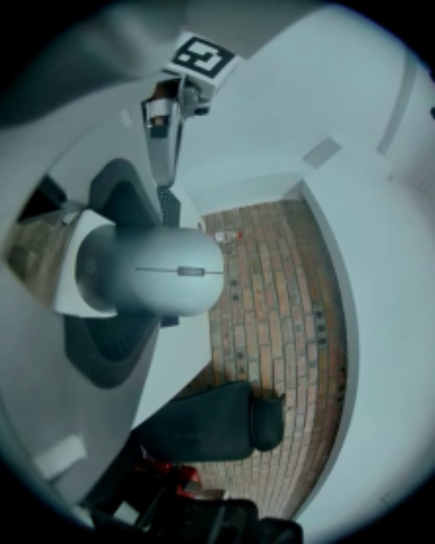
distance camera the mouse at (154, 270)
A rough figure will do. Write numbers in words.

seven centimetres

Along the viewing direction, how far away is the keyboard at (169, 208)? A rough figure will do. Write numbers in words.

thirty-eight centimetres

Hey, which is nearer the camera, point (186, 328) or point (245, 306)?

point (186, 328)

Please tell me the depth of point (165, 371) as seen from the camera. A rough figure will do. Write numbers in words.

twenty-seven centimetres

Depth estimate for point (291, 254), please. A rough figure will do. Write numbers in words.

sixty-four centimetres

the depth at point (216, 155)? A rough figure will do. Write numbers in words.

fifty-nine centimetres

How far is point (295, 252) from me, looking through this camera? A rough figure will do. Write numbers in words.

sixty-four centimetres

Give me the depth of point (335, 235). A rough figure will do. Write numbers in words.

forty-seven centimetres

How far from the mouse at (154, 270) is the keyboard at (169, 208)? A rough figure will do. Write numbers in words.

thirty-nine centimetres

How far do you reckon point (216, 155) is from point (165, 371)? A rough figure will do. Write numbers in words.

ninety-nine centimetres

